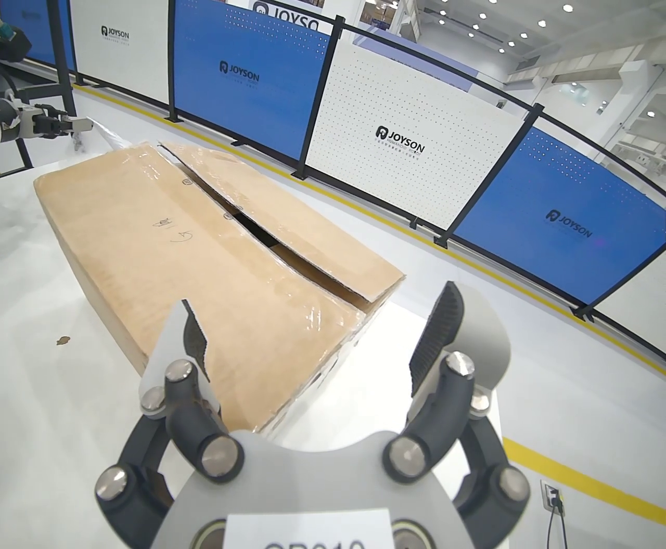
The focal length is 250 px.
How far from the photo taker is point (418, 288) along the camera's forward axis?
167.8cm

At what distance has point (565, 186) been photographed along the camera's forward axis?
1.73 m

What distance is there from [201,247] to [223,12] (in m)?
2.69

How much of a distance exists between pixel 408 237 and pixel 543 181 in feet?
3.51

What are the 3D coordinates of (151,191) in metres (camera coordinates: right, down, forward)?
(-0.166, -0.085, 0.235)

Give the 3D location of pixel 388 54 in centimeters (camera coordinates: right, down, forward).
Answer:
(45.3, -160.8, 166.6)

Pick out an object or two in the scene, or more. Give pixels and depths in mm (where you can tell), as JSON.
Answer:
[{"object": "small brown scrap", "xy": [61, 339], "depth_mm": 285}, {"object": "cardboard box", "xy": [182, 234], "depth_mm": 212}, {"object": "thin clear strip", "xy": [112, 138]}]

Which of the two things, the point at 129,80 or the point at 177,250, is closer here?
the point at 177,250

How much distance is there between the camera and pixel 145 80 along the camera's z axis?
7.606 ft

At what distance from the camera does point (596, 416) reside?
134.6cm

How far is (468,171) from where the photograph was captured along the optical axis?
6.315 ft

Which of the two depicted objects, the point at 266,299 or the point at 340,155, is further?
the point at 340,155

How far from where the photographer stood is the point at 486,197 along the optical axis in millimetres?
1984

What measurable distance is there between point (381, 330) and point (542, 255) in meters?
2.44

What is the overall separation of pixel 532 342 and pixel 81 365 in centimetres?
216.8

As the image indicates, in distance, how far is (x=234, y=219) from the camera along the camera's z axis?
234 millimetres

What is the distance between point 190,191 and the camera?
0.24 metres

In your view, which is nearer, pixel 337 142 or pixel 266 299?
pixel 266 299
